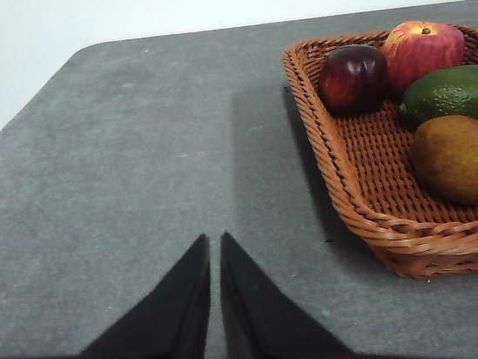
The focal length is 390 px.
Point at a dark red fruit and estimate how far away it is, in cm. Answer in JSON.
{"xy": [353, 78], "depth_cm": 34.8}
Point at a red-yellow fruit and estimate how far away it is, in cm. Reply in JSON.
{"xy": [422, 49], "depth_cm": 34.4}
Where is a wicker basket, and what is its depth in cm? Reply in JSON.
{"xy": [336, 153], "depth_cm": 25.3}
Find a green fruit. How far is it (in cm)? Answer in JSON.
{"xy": [447, 91], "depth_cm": 31.1}
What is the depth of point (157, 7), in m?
0.691
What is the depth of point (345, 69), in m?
0.350
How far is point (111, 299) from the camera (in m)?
0.251
